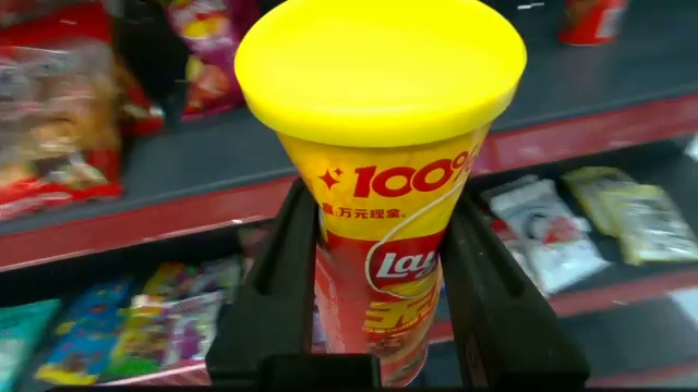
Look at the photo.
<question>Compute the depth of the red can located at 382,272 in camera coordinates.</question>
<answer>~104 millimetres.</answer>
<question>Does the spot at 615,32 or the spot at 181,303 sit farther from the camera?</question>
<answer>The spot at 181,303.</answer>
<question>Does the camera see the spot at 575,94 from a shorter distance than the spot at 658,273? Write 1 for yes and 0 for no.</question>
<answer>1</answer>
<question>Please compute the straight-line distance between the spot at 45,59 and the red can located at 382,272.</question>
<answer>~544 millimetres.</answer>
